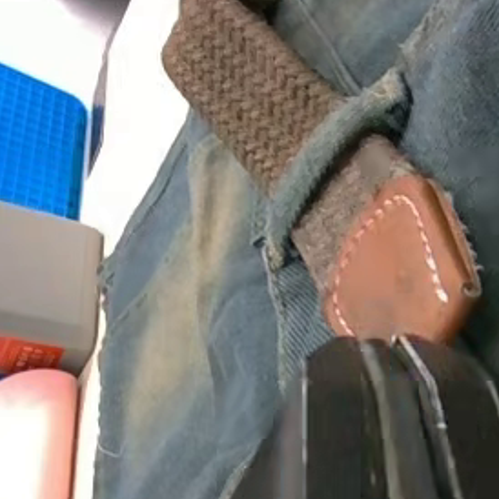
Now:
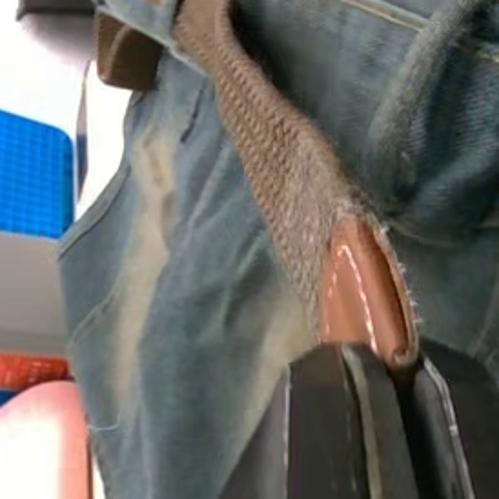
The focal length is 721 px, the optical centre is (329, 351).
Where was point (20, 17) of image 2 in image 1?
out of view
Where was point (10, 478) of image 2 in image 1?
out of view
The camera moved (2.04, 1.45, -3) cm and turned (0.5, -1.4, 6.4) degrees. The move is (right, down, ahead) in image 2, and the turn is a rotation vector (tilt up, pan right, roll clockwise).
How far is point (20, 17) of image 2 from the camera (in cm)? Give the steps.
In image 1: out of view, so can't triangulate
Depth: about 88.6 cm
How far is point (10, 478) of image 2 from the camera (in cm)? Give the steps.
In image 1: out of view, so can't triangulate
Depth: about 47.4 cm
